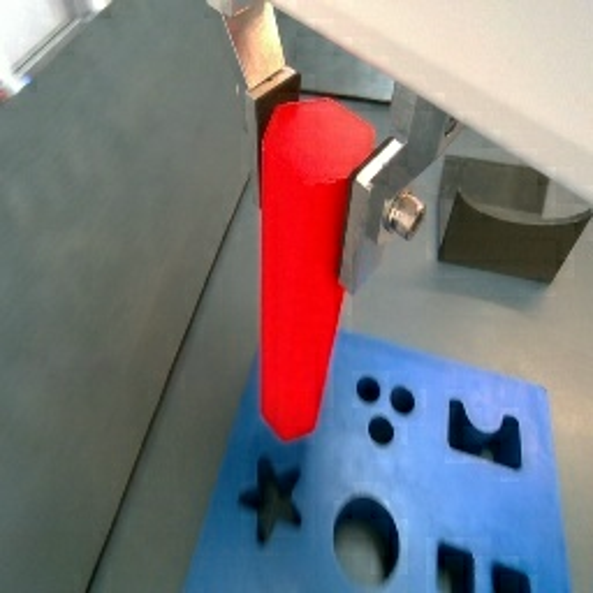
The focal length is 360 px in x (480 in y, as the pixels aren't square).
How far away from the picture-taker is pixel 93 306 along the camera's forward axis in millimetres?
313

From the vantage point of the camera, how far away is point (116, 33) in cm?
37.7

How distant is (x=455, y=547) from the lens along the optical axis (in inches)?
9.39

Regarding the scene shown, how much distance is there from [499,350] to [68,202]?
415mm

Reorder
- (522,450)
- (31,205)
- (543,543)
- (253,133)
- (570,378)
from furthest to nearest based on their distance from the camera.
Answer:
(570,378)
(31,205)
(522,450)
(543,543)
(253,133)

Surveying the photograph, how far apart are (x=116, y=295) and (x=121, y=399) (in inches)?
2.79

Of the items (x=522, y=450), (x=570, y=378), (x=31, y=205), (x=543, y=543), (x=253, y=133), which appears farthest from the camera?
(x=570, y=378)

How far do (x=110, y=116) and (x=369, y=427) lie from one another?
12.81 inches

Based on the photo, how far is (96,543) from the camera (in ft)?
0.93

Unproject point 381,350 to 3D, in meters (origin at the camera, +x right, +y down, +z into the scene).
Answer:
(0.078, 0.033, 0.308)

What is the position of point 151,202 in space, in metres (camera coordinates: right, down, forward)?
(-0.142, -0.075, 0.374)

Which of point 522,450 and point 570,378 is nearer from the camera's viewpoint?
point 522,450

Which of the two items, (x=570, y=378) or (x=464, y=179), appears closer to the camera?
(x=570, y=378)

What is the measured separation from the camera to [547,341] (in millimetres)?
360

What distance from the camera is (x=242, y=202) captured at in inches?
18.87

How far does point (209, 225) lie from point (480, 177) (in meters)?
0.33

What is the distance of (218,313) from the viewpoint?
396 mm

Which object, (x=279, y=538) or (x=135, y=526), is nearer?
(x=279, y=538)

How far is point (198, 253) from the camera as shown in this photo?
0.41 meters

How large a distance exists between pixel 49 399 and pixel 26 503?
0.06 meters

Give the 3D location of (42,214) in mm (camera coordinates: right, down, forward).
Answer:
(-201, -52, 293)

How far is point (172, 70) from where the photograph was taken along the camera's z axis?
423mm
